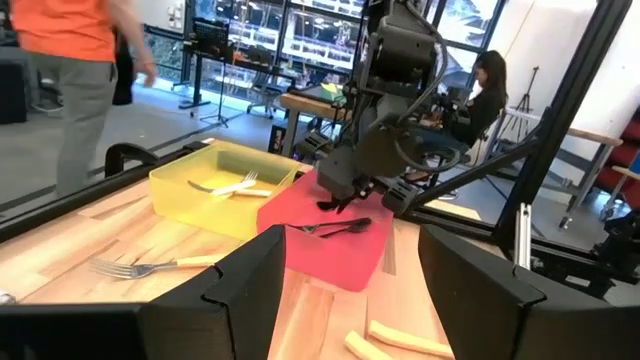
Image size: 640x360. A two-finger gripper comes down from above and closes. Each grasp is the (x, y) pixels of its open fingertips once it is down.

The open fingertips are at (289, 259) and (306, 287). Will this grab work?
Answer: No

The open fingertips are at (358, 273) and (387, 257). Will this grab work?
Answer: No

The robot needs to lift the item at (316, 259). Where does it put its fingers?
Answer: [[360, 249], [388, 281]]

